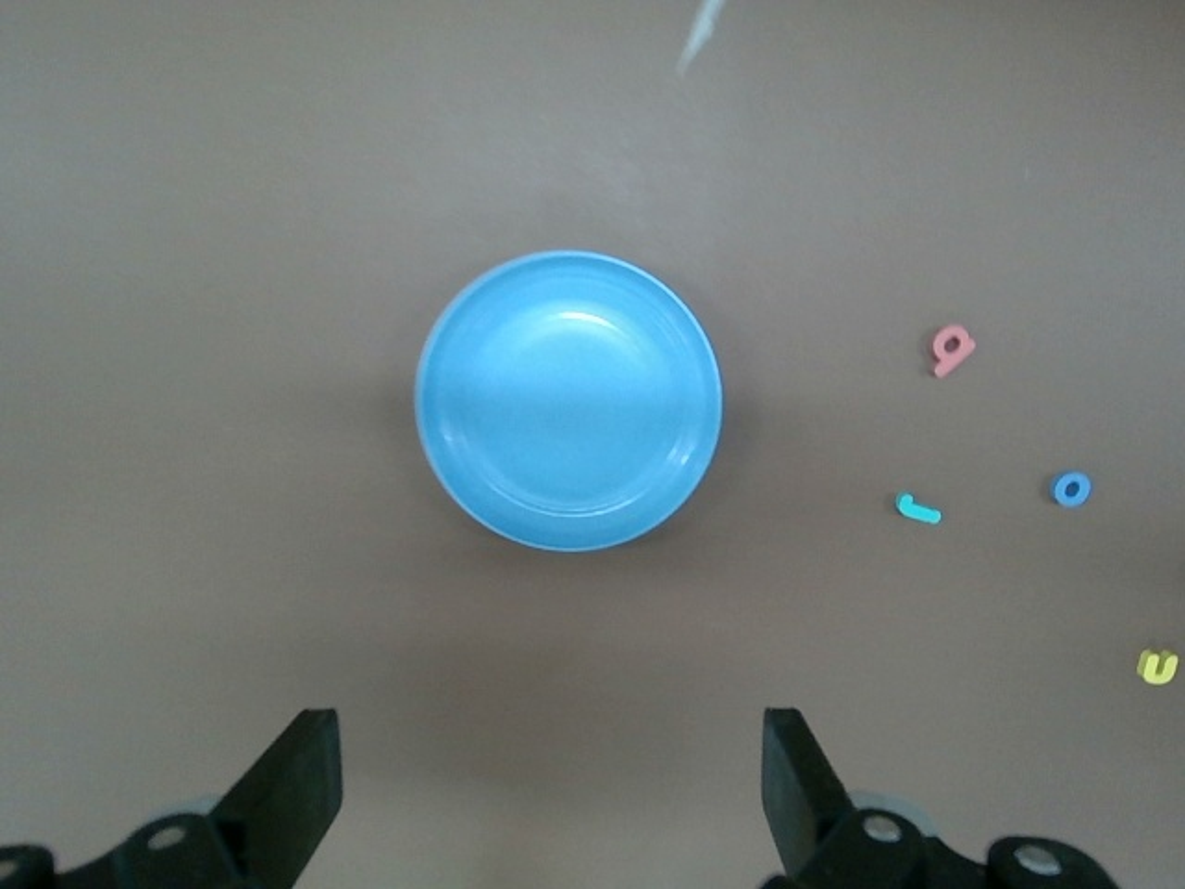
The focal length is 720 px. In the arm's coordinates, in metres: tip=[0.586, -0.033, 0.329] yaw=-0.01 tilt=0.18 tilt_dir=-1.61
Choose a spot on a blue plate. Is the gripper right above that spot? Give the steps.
Blue plate: pixel (569, 399)
Going straight down, the gripper lands at: (584, 412)
Offset right in the image ≈ -0.010 m
Offset up in the image ≈ 0.010 m
Image right, in the arm's axes = (cos(yaw), sin(yaw)) = (cos(-0.01), sin(-0.01)) = (1.000, -0.010)
Image up, in the arm's axes = (-sin(yaw), cos(yaw)) = (0.010, 1.000)
Move = offset right · image right + offset up · image up = -0.010 · (1.000, -0.010) + 0.010 · (0.010, 1.000) = (-0.010, 0.010) m
Goal = tip + move = (0.586, -0.033) + (-0.010, 0.010) = (0.576, -0.023) m
Distance to move = √((-0.010)² + 0.010²) = 0.014 m
Lined up (within 0.02 m)? 0.014 < 0.02, so yes
